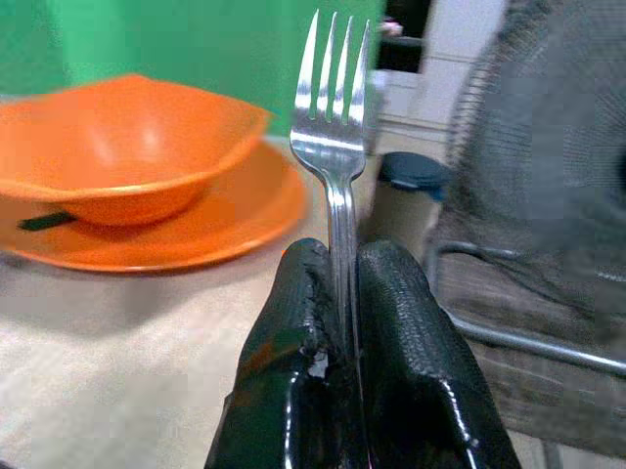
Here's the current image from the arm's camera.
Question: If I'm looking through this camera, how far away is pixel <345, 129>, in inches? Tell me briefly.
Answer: The z-distance from the camera to pixel <345, 129> is 5.0 inches.

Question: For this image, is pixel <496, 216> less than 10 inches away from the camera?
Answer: nope

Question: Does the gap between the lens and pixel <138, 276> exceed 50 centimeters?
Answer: nope

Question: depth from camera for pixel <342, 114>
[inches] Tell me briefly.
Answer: Seen from the camera, pixel <342, 114> lies at a depth of 5.1 inches.

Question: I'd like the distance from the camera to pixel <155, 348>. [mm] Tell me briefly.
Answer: The camera is separated from pixel <155, 348> by 192 millimeters.

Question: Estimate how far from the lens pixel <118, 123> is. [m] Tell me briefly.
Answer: The range from the camera to pixel <118, 123> is 0.323 meters.

